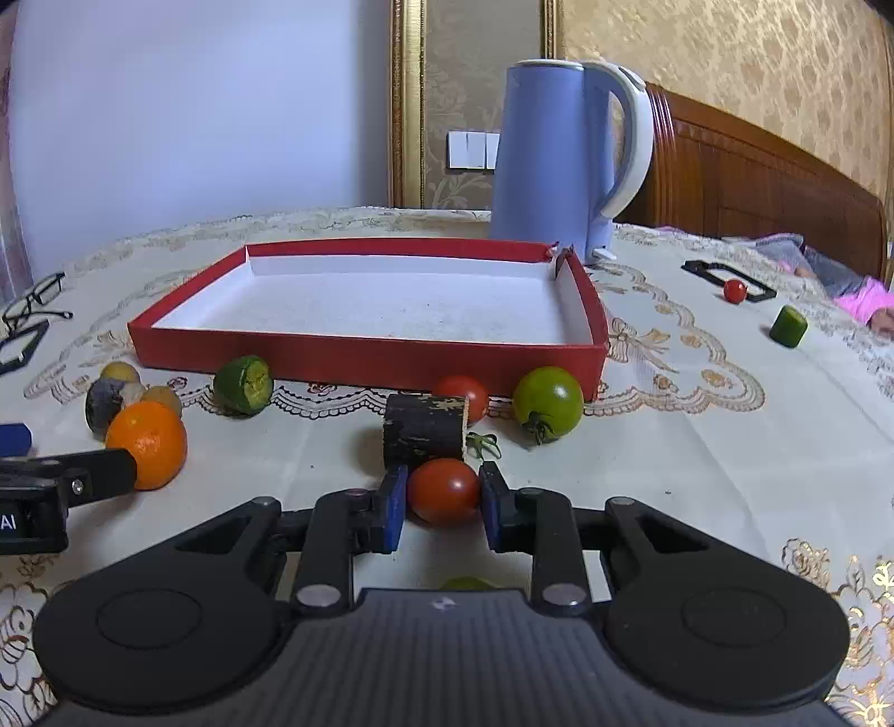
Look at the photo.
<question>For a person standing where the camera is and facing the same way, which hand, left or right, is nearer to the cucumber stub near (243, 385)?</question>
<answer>left</answer>
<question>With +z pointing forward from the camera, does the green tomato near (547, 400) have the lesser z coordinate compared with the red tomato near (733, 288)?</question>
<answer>yes</answer>
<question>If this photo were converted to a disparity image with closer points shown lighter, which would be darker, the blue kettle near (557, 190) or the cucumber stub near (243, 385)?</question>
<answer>the blue kettle</answer>
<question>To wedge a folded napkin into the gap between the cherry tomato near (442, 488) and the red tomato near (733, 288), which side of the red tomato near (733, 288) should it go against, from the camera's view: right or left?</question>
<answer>left</answer>
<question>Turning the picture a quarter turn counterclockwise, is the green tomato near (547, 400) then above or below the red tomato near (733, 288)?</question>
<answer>below</answer>
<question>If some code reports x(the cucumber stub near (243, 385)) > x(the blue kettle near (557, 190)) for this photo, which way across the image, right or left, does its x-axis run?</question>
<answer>left</answer>
